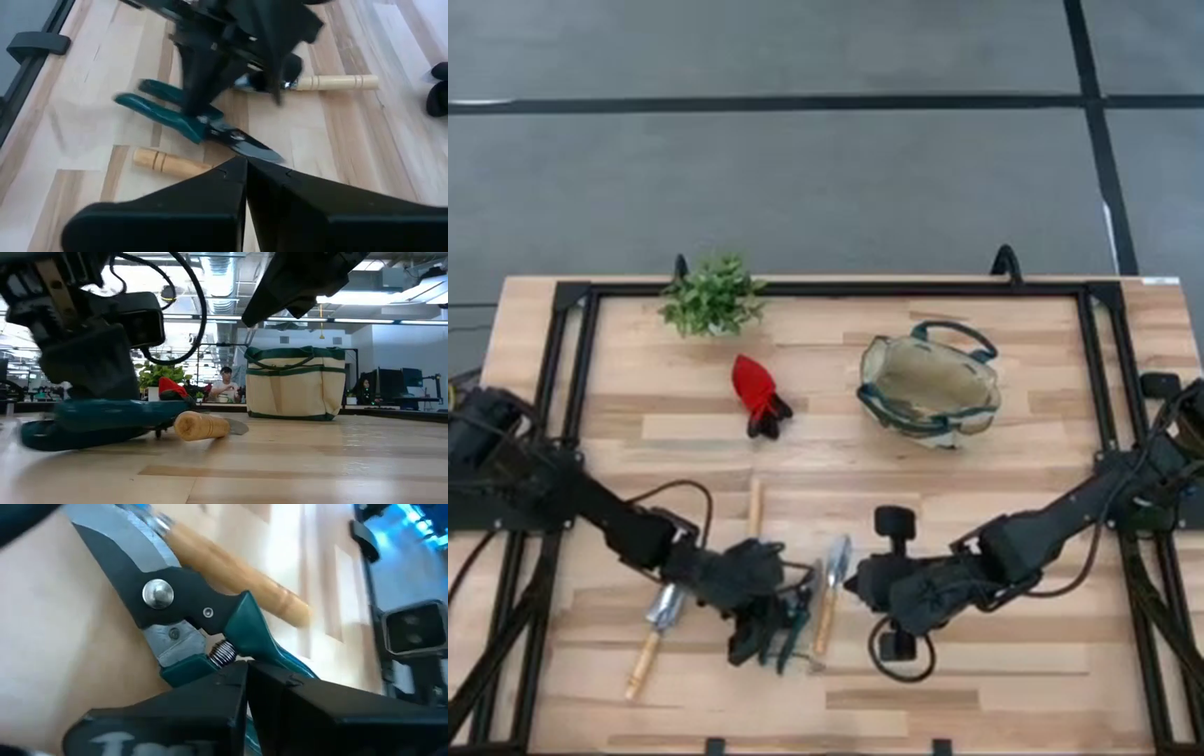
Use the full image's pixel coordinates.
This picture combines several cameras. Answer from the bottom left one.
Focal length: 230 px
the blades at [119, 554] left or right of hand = Left
